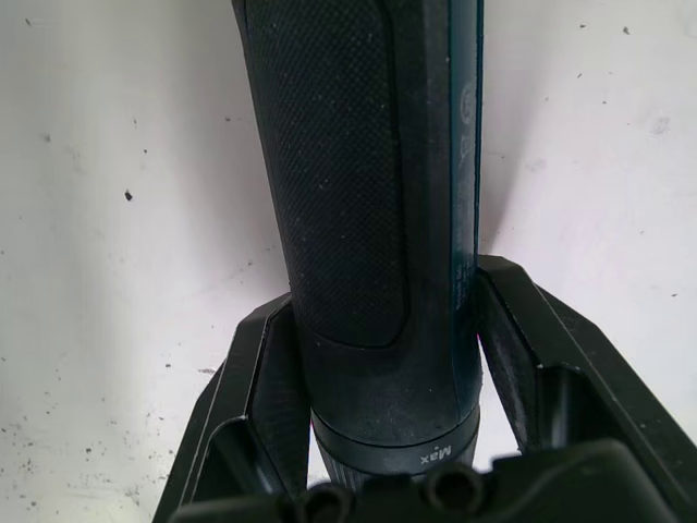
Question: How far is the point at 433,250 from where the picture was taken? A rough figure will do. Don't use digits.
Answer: Seven centimetres.

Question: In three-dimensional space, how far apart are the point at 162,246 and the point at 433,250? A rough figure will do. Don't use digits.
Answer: Seven centimetres.

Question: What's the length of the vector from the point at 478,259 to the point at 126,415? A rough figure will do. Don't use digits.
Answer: Thirteen centimetres.

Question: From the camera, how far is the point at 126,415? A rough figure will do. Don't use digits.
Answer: Fourteen centimetres.

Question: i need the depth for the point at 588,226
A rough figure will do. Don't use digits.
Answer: Ten centimetres.

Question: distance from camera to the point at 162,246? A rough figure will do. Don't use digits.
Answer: Eleven centimetres.

